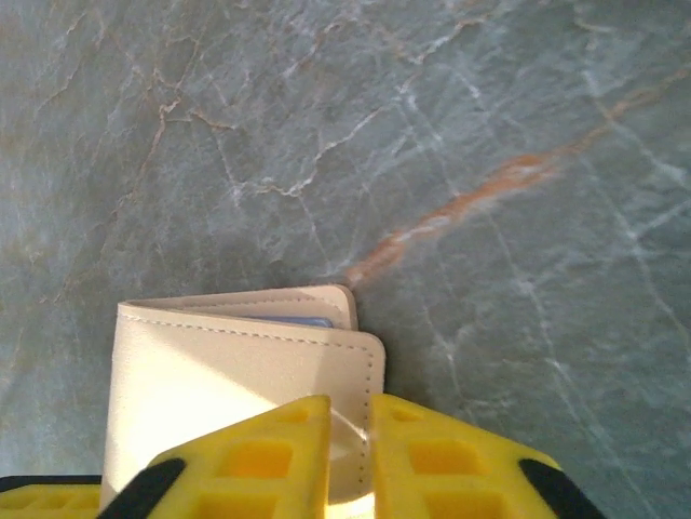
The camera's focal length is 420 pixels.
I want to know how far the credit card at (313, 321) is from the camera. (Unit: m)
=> The camera is 0.106 m from the credit card at (313, 321).
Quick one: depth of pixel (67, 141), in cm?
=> I'd say 21.2 cm.
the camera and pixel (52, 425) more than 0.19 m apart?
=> Yes
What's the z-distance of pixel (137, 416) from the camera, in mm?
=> Approximately 108 mm.
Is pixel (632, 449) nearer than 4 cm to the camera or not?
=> No
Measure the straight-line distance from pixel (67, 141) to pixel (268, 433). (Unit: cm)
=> Close to 21.0 cm.
